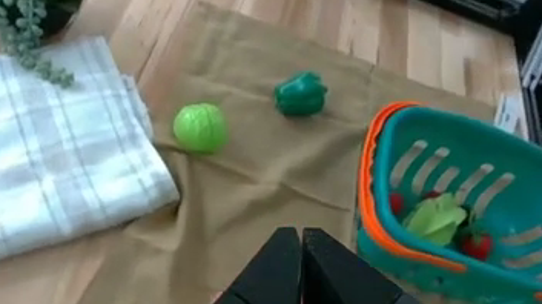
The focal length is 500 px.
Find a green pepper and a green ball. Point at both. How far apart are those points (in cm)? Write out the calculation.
Green pepper: at (298, 94), depth: about 53.5 cm
Green ball: at (200, 122), depth: about 47.2 cm
Gap in the image plane: about 10.4 cm
Depth gap = 53.5 - 47.2 = 6.3 cm
Straight-line distance = sqrt(gap in the image plane^2 + depth gap^2) = sqrt(10.4^2 + 6.3^2) = 12.2 cm
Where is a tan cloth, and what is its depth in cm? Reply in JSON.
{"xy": [278, 178], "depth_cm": 50.4}
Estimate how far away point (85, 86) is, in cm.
47.6
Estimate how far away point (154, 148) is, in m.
0.48
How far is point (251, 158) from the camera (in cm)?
51.2
